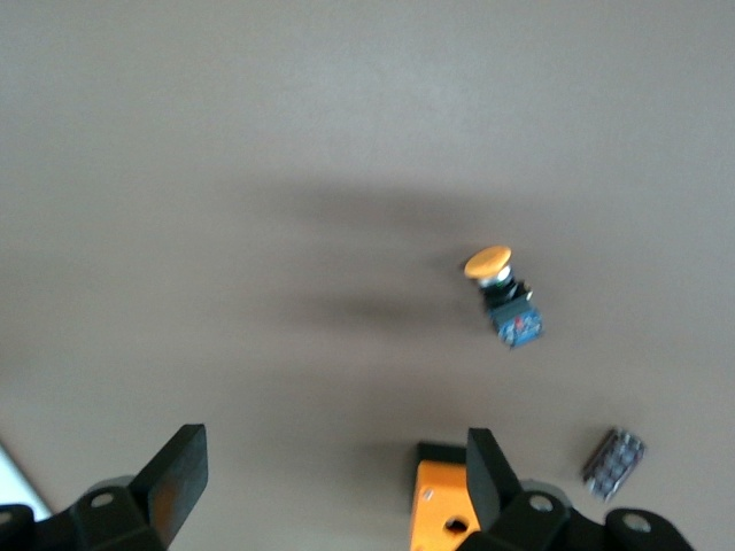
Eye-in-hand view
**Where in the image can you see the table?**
(326, 487)

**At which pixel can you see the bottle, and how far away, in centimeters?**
I don't see a bottle.

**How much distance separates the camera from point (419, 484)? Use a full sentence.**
The scene depth at point (419, 484) is 38.3 centimeters.

